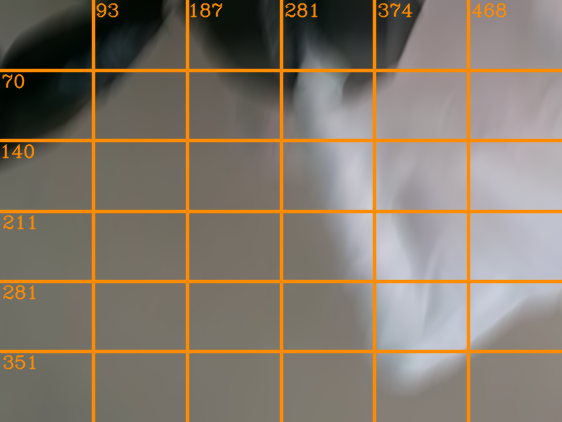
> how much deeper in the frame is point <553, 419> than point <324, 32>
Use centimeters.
Roughly 24.9 cm farther from the camera.
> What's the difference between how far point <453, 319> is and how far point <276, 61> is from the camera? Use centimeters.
4.2 cm behind.
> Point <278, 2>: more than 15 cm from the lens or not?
no
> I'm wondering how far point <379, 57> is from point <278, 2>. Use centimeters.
1.3 cm
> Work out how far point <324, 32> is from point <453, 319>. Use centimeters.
6.2 cm
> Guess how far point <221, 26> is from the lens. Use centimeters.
Depth: 7.3 cm.
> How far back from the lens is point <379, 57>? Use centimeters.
Depth: 7.7 cm.
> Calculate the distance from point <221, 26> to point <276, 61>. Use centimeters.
approx 0.8 cm
